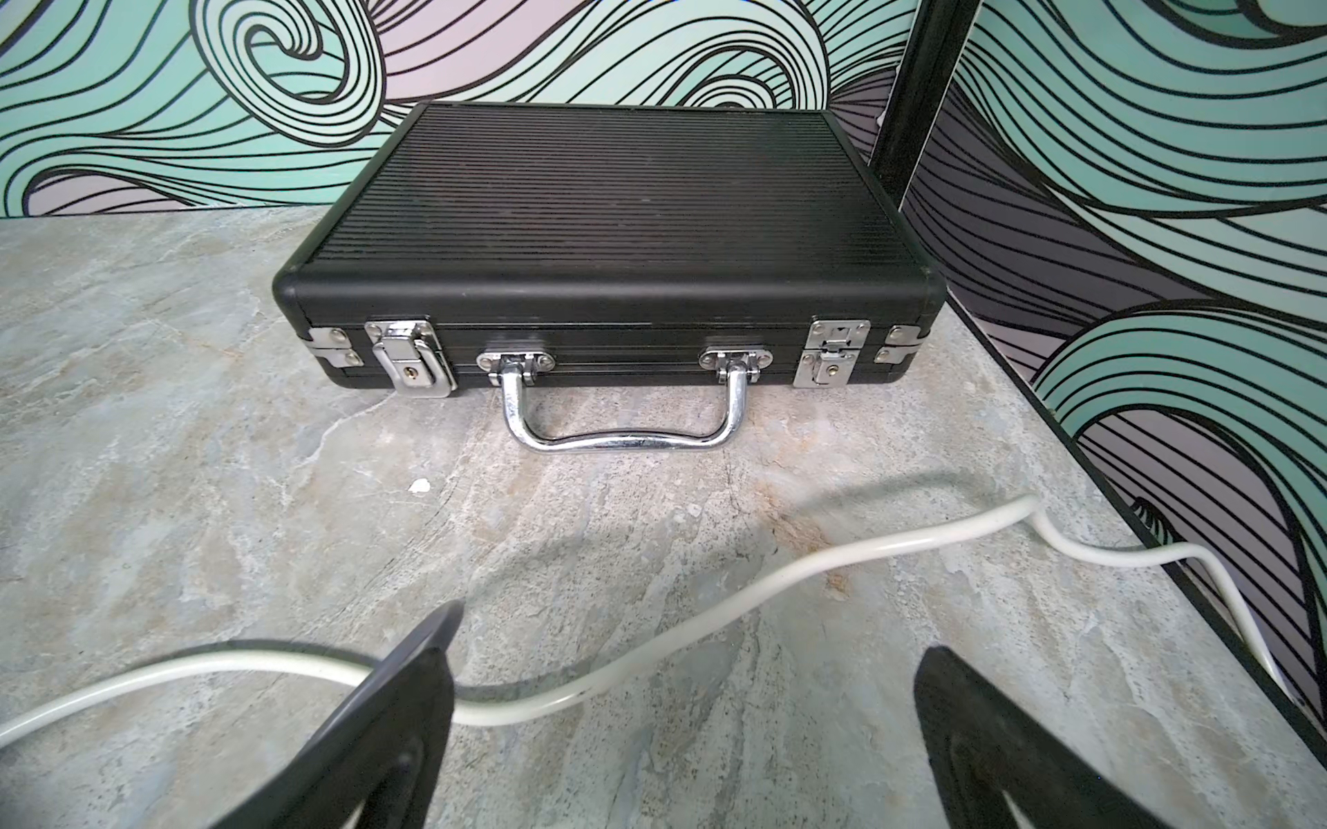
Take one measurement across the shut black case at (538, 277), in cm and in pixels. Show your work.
Actual span ≈ 30.5 cm
Endpoints: (278, 272), (945, 286)
Apparent span = √((945 - 278)² + (286 - 272)²) = 667 px
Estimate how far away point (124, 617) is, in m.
0.171
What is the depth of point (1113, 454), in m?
0.266
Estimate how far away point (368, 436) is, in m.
0.228
